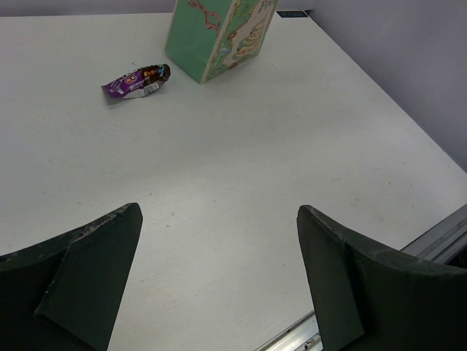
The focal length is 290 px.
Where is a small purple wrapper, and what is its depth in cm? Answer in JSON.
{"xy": [140, 83], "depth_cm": 49.9}
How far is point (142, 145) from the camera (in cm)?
46.3
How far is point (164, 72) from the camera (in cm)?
51.2
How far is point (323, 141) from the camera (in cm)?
57.9
